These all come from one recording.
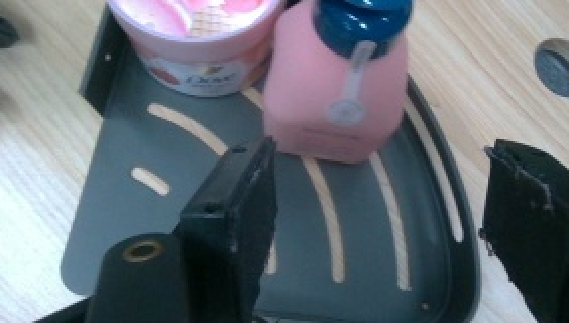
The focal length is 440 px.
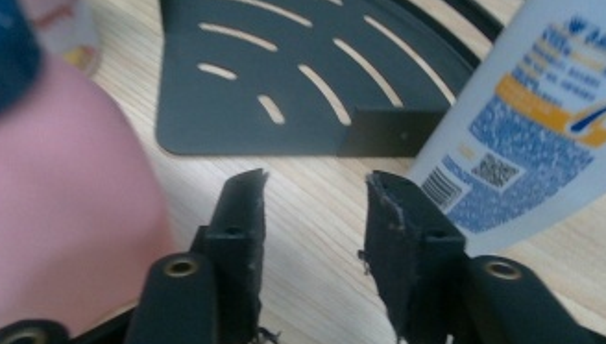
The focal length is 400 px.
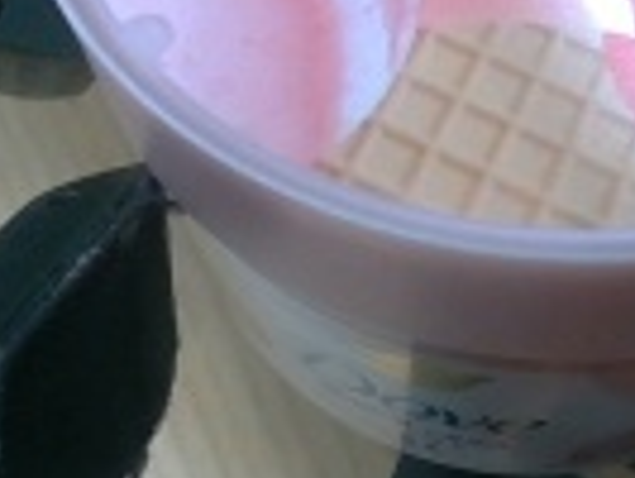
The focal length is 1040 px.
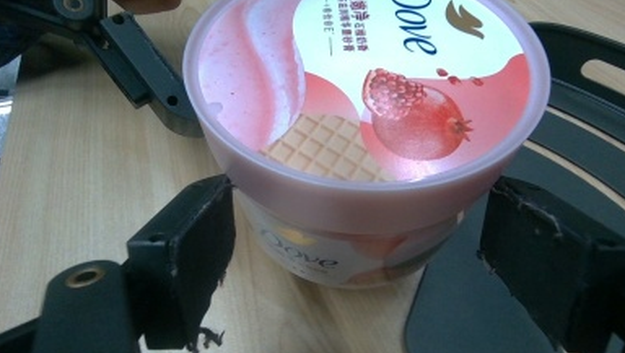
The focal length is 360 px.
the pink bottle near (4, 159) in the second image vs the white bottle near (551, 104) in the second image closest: pink bottle
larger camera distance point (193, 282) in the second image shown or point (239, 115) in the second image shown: point (239, 115) in the second image shown
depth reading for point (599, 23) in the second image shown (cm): 10.8
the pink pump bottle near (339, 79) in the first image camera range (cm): 18.0
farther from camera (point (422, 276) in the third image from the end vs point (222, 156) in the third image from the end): point (222, 156) in the third image from the end
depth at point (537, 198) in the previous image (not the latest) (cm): 5.9
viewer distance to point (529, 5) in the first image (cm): 31.7
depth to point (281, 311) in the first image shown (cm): 24.7
